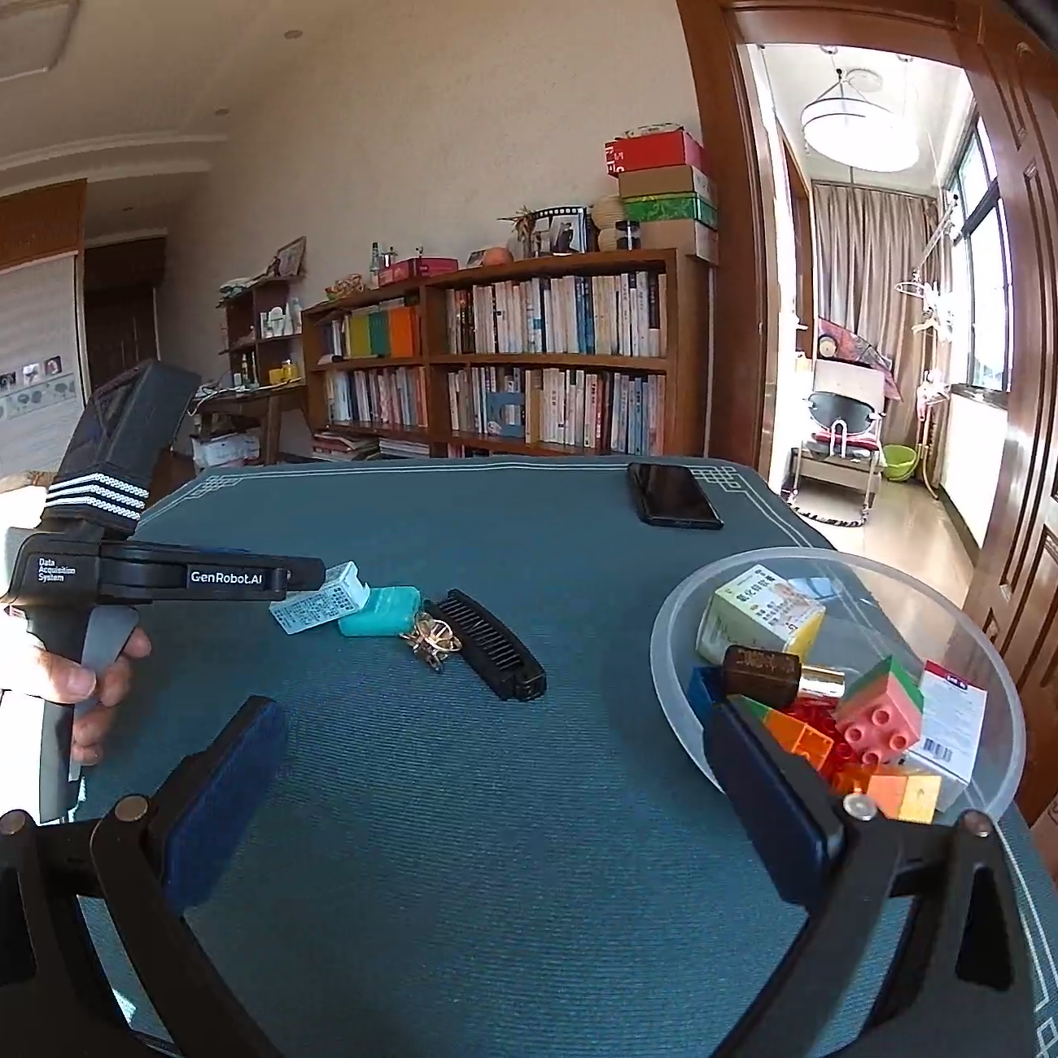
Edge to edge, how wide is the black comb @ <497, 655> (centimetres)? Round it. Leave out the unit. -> 3
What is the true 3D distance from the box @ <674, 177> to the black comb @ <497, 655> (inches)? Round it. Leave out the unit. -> 45
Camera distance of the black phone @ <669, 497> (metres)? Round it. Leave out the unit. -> 0.47
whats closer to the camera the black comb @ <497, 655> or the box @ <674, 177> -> black comb
